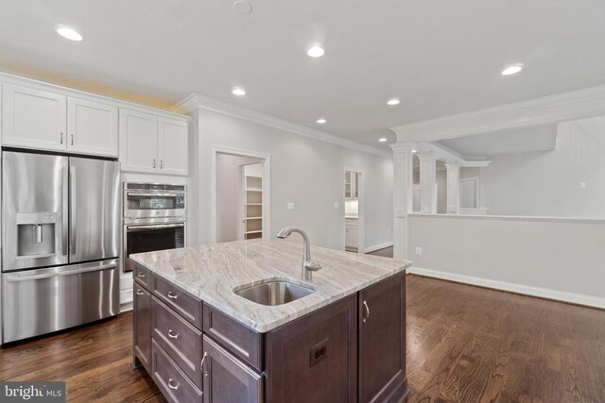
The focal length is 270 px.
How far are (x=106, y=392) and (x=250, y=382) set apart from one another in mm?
1530

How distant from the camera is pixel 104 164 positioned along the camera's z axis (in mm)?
2822

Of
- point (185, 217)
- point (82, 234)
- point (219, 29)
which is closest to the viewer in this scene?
point (219, 29)

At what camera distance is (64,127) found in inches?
103

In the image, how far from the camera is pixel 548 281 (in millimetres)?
3555

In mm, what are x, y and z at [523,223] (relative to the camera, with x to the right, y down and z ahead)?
(3116, 307, 3756)

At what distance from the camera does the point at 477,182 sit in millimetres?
7730

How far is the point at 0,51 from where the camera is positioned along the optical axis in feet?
7.77

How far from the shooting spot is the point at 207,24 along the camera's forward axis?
198 cm

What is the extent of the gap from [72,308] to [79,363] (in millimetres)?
764

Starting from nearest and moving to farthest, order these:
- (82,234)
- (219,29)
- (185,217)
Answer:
1. (219,29)
2. (82,234)
3. (185,217)

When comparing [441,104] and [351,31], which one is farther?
[441,104]

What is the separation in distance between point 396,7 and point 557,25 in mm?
1279

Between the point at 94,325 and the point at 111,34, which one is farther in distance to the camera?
the point at 94,325

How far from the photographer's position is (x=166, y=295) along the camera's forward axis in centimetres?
158

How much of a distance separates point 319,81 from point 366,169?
148 inches

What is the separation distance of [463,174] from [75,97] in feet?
29.3

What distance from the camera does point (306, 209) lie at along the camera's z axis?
490 cm

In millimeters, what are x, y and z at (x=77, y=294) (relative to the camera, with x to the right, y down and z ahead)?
(-2258, 937, 2664)

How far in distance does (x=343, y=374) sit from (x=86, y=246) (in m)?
2.82

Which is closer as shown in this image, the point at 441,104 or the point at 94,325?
the point at 94,325

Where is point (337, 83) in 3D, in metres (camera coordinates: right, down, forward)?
(0.39, -1.33, 2.99)

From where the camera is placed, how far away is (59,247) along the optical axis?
256 centimetres
